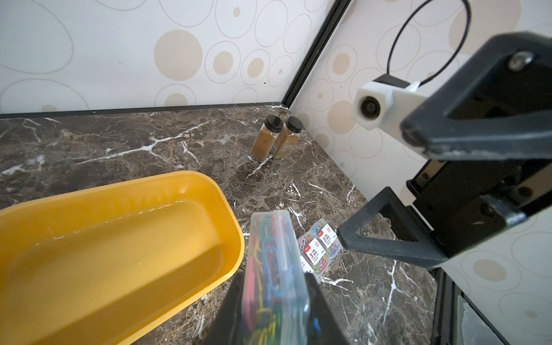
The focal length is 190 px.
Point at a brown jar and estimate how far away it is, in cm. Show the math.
Pixel: (273, 125)
Edges: (256, 158), (277, 116)
Size in the image = √((277 - 256)² + (158 - 116)²) = 47 px
Physical size ≈ 10.8 cm
Distance from the camera = focal length · physical size / size in the image = 190 · 10.8 / 47 = 43.7 cm
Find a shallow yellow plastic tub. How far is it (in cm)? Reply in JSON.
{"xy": [112, 254], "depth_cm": 25.1}
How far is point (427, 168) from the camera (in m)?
0.164
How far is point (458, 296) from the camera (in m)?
0.531
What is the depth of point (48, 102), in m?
0.340
